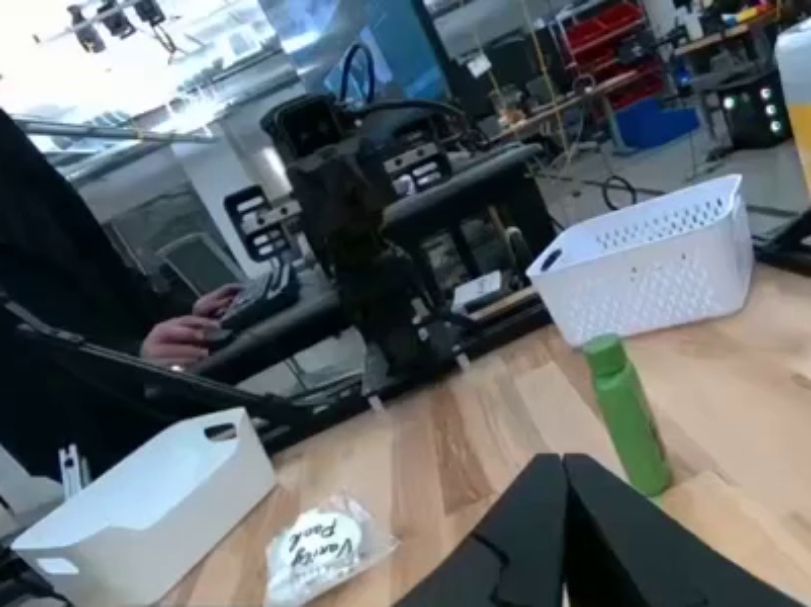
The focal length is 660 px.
Measured against the small green bottle seen at x=623, y=401, the white packet seen at x=334, y=543 falls to the left in the image.
The white packet seen at x=334, y=543 is the target; the vertical direction the small green bottle seen at x=623, y=401 needs to travel in the image is down.
